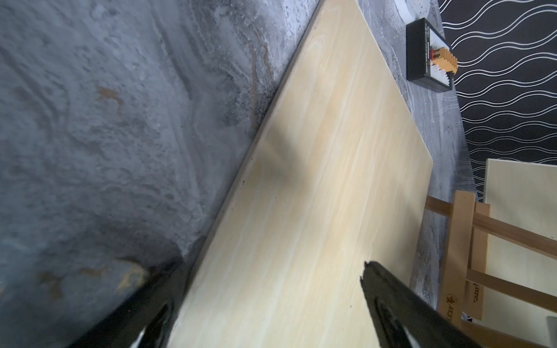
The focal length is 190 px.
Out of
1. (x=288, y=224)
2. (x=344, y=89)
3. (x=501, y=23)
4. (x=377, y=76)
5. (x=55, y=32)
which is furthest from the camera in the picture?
(x=501, y=23)

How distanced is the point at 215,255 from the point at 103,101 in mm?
79

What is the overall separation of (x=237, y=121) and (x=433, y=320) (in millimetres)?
110

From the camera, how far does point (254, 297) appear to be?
0.377 feet

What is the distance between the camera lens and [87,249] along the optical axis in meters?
0.074

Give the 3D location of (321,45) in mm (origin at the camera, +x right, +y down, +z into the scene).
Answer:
(34, -82, 143)

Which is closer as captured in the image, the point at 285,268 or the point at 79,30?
the point at 79,30

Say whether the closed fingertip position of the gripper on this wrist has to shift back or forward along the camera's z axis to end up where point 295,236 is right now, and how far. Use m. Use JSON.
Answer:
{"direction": "forward", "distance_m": 0.037}

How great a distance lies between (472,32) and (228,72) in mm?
506

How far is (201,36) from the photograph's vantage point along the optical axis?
0.096m

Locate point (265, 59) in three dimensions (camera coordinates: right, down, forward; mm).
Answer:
(-6, -61, 120)

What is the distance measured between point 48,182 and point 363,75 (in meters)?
0.209

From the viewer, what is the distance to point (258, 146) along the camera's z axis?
0.369ft

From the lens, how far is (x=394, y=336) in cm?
7.8

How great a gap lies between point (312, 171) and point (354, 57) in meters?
0.103

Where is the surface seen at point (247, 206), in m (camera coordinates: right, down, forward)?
(-0.016, 0.021, 0.110)

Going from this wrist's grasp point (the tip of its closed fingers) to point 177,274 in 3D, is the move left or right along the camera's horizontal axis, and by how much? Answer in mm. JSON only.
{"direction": "left", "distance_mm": 45}

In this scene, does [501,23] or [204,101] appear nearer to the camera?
[204,101]

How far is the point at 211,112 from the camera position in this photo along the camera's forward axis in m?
0.101

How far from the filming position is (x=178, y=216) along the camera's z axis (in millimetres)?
92

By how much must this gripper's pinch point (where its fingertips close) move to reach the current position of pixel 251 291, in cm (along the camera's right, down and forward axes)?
(-1.4, 1.9, 1.9)

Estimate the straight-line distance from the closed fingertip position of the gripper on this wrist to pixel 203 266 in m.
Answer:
0.036

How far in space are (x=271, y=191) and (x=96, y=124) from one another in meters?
0.085

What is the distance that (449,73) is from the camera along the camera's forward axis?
0.305 meters

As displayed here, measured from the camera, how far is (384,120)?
0.669ft

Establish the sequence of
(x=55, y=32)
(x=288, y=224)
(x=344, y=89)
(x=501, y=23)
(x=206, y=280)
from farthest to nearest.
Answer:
(x=501, y=23), (x=344, y=89), (x=288, y=224), (x=206, y=280), (x=55, y=32)

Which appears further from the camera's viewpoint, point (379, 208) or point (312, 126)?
point (379, 208)
